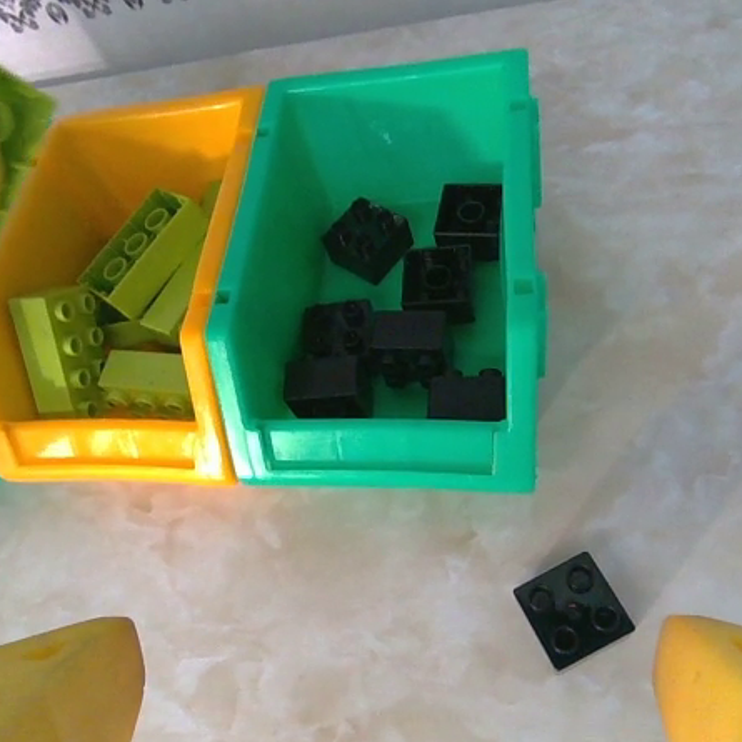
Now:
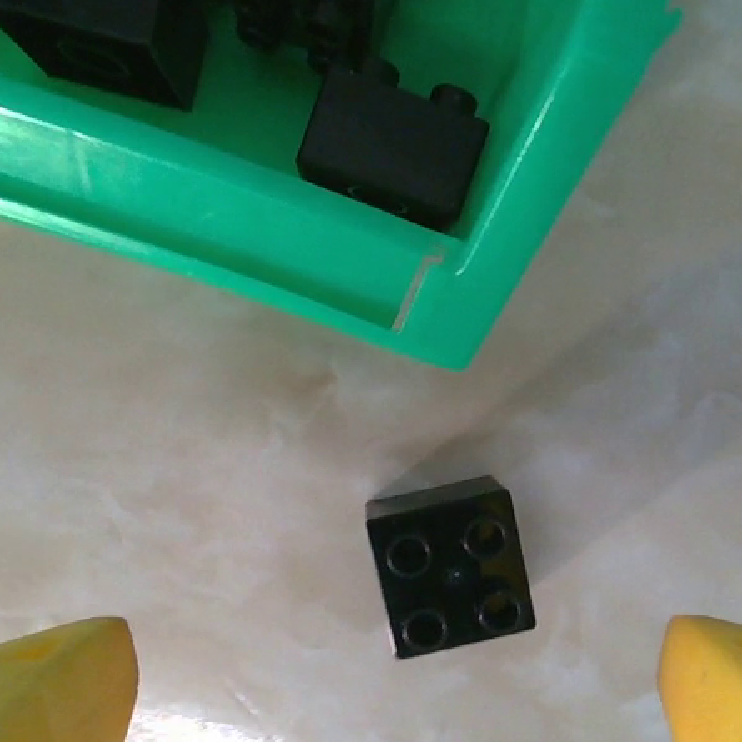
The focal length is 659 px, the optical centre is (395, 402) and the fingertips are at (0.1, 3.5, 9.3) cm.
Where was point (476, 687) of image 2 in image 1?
[629, 709]
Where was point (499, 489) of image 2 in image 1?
[582, 552]
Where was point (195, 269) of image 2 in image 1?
[392, 477]
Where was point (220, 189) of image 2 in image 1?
[397, 434]
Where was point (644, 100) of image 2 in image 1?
[593, 349]
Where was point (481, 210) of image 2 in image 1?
[508, 405]
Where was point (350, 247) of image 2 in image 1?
[459, 440]
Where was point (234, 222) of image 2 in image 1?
[405, 447]
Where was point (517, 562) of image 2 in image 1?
[607, 590]
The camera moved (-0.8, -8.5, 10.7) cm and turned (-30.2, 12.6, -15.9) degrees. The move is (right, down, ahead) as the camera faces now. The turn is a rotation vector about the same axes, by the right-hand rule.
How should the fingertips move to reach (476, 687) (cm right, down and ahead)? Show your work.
In image 1: (629, 709)
Lens distortion: small
With the camera's turn undone = (629, 709) rotated by (30.2, -12.6, 15.9) degrees = (425, 366)
Shift in y = 366 − 687 = -321 px
Pixels from centre = 366 − 402 = -36 px
Depth = (focal length × move down − pixels from centre × move ahead) / shift = (659 × (-8.5) − (-36) × 10.7) / (-321) = (-5601.5 − (-385.2)) / (-321) = -5216.3 / (-321) = 16.3 cm
Right of the camera = (x − centre x) × depth / focal length = (476 − 395) × 16.3 / 659 = 2.0 cm
Down from the camera = (y − centre y) × depth / focal length = (687 − 402) × 16.3 / 659 = 7.0 cm
Offset = (right, down, depth) − fingertips = (2.0, 7.0, 16.3) − (0.1, 3.5, 9.3) = (1.9, 3.5, 7.0) cm
Between the fingers? no
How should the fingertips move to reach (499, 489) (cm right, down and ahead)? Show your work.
In image 1: (582, 552)
Lens distortion: small
With the camera's turn undone = (582, 552) rotated by (30.2, -12.6, 15.9) degrees = (434, 225)
Shift in y = 225 − 489 = -264 px
Pixels from centre = 225 − 402 = -177 px
Depth = (focal length × move down − pixels from centre × move ahead) / shift = (659 × (-8.5) − (-177) × 10.7) / (-264) = (-5601.5 − (-1893.9)) / (-264) = -3707.6 / (-264) = 14.0 cm
Right of the camera = (x − centre x) × depth / focal length = (499 − 395) × 14.0 / 659 = 2.2 cm
Down from the camera = (y − centre y) × depth / focal length = (489 − 402) × 14.0 / 659 = 1.8 cm
Offset = (right, down, depth) − fingertips = (2.2, 1.8, 14.0) − (0.1, 3.5, 9.3) = (2.1, -1.7, 4.7) cm
Between the fingers? no
